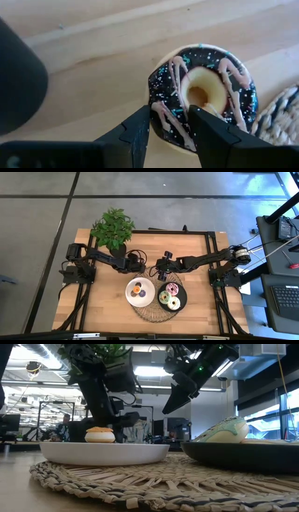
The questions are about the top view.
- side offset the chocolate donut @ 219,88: Right: 4.0 centimetres.
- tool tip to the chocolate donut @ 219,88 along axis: 0.5 centimetres.
